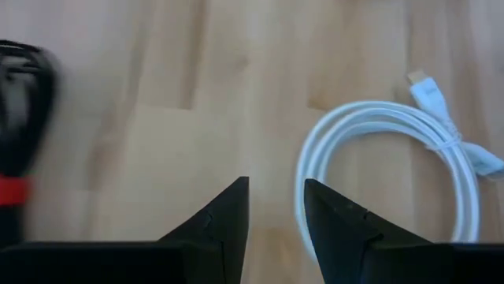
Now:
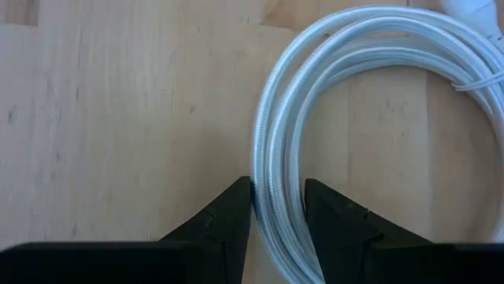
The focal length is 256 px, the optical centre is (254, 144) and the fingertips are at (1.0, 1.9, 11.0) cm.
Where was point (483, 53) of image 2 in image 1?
[436, 130]
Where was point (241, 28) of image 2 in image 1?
[296, 108]
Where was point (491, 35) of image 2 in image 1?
[443, 119]
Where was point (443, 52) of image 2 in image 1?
[414, 128]
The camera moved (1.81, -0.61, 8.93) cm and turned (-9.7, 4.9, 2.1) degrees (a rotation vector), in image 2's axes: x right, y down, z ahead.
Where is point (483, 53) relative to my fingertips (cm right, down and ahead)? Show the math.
In image 1: (436, 130)
Lens distortion: small
Corrected for the turn = (436, 130) rotated by (9.7, -4.9, -2.1) degrees = (407, 82)
Disparity in x = 407 − 483 = -76 px
Pixels from centre = 407 − 254 = 153 px
Depth = (focal length × move right − pixels from centre × move ahead) ÷ disparity = (256 × 1.81 − 153 × 8.93) ÷ (-76) = (463.36 − 1366.29) ÷ (-76) = -902.93 ÷ (-76) = 11.9 cm
Right of the camera ≈ 10.8 cm
Down from the camera ≈ -4.3 cm
From the fingertips = (right, down, depth) − fingertips = (10.8, -4.3, 11.9) − (1.0, 1.9, 11.0) = (9.8, -6.2, 0.9) cm
Between the fingers? no
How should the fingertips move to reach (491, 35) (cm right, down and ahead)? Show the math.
In image 1: (443, 119)
Lens distortion: small
Corrected for the turn = (443, 119) rotated by (9.7, -4.9, -2.1) degrees = (415, 70)
Disparity in x = 415 − 491 = -76 px
Pixels from centre = 415 − 254 = 161 px
Depth = (focal length × move right − pixels from centre × move ahead) ÷ disparity = (256 × 1.81 − 161 × 8.93) ÷ (-76) = (463.36 − 1437.73) ÷ (-76) = -974.37 ÷ (-76) = 12.8 cm
Right of the camera ≈ 12.0 cm
Down from the camera ≈ -5.5 cm
From the fingertips = (right, down, depth) − fingertips = (12.0, -5.5, 12.8) − (1.0, 1.9, 11.0) = (11.0, -7.4, 1.8) cm
Between the fingers? no
